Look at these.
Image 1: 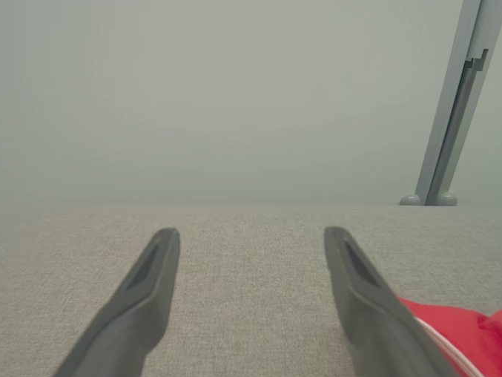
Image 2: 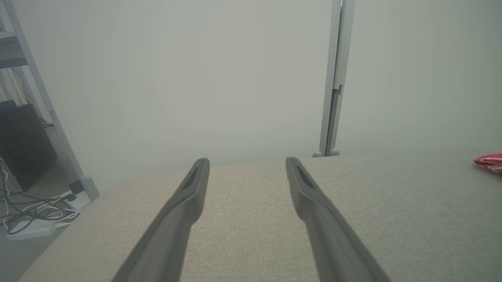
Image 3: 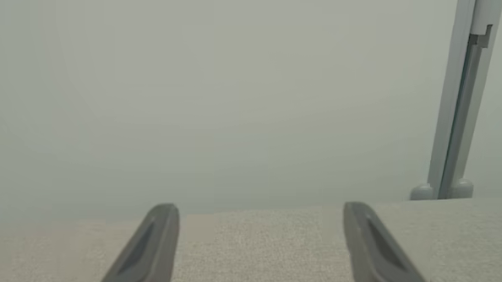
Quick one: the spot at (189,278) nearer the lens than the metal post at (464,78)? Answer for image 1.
yes
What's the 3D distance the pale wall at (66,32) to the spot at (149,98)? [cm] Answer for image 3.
~14.1 cm
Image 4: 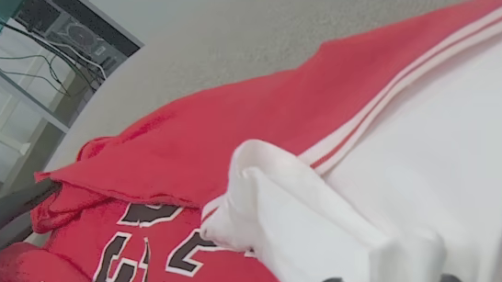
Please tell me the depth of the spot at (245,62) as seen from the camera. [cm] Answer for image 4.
~37.3 cm
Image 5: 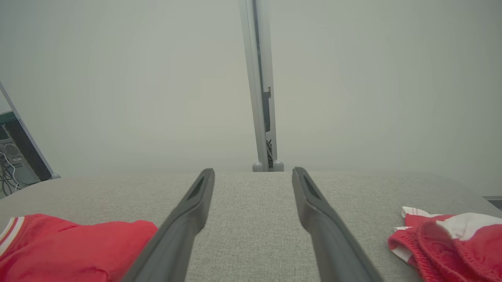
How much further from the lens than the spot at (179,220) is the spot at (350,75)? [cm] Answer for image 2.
~64.1 cm
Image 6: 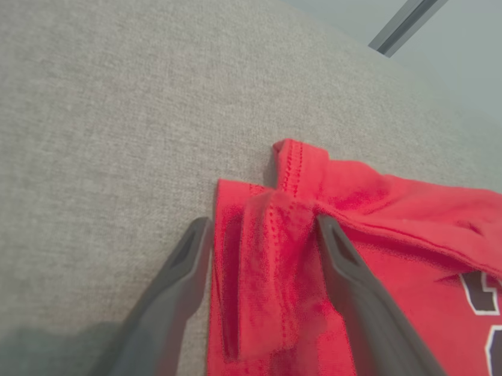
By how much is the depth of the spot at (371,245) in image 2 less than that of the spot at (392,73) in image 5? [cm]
28.1 cm
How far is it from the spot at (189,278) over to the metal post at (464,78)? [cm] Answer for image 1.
~60.8 cm
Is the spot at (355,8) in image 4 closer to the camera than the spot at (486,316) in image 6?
no
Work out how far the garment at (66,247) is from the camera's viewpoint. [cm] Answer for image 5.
~22.9 cm
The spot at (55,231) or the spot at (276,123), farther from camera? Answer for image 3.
the spot at (276,123)
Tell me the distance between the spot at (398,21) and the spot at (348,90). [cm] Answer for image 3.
~12.5 cm
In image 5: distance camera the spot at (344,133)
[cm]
~63.4 cm
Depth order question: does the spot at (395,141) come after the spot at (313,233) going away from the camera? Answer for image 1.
yes
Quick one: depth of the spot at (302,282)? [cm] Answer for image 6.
~10.6 cm
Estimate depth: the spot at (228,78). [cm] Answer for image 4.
~37.5 cm
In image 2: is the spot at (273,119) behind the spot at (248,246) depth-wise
yes
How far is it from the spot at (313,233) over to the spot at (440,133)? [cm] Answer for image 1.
~45.8 cm
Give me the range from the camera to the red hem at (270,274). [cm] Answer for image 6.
~9.5 cm
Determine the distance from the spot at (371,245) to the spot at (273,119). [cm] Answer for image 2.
~55.4 cm
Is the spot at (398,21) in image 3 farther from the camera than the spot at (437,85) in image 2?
no
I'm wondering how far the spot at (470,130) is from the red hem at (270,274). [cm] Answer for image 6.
~32.5 cm
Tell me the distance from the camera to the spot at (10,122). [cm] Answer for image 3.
~63.4 cm
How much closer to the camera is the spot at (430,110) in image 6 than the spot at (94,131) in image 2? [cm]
41.3 cm
